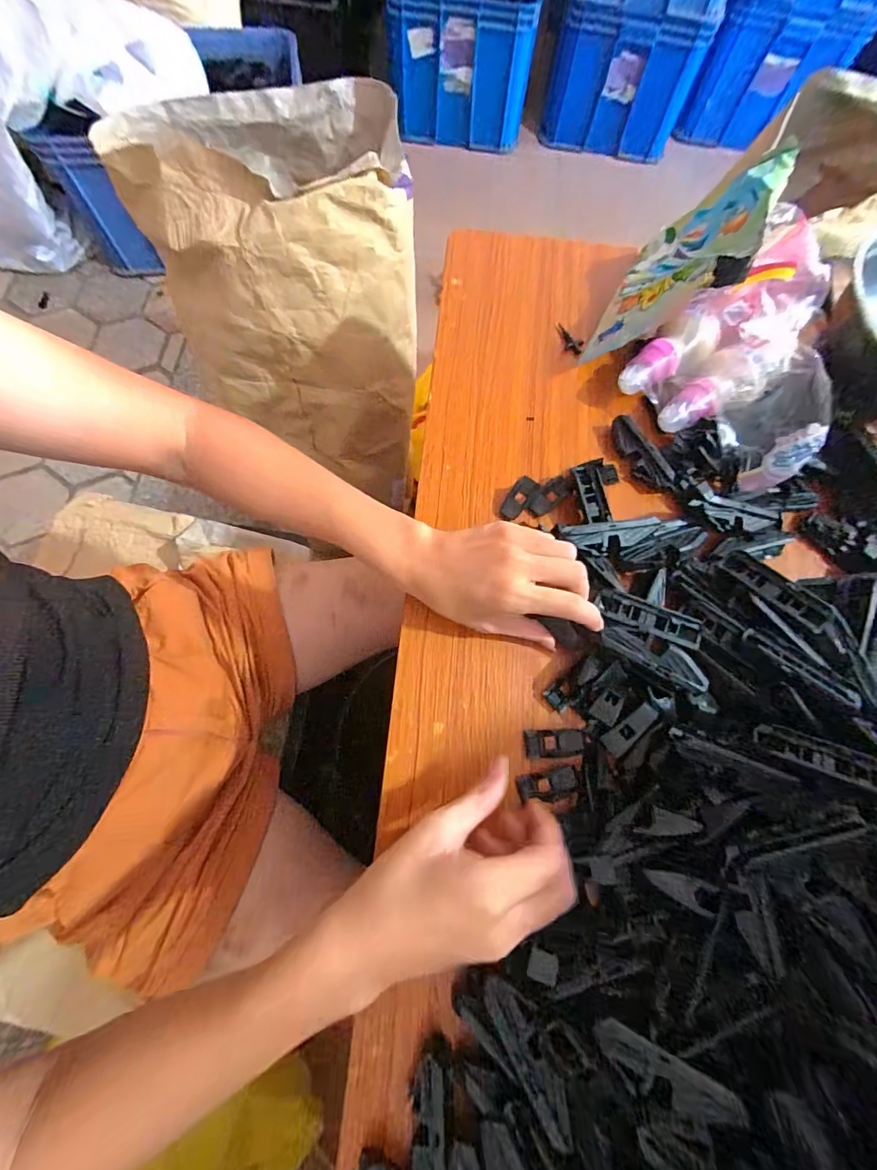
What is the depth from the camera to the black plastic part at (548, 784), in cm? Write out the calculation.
Edge pixels: (517, 793), (579, 774)
Real size across the view ≈ 4.3 cm
Apparent size = √((579 - 517)² + (793 - 774)²) = 65 px
Focal length ≈ 440 px
Depth = focal length · real size / apparent size = 440 · 4.3 / 65 = 29.1 cm
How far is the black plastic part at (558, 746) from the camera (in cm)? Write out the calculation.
Edge pixels: (523, 746), (586, 742)
Real size across the view ≈ 4.3 cm
Apparent size = √((586 - 523)² + (746 - 742)²) = 63 px
Depth = focal length · real size / apparent size = 440 · 4.3 / 63 = 30.0 cm
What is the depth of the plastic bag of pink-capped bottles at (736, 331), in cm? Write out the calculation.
Edge pixels: (797, 207), (621, 392)
Real size across the view ≈ 20.3 cm
Apparent size = √((797 - 621)² + (392 - 207)²) = 255 px
Depth = focal length · real size / apparent size = 440 · 20.3 / 255 = 35.0 cm
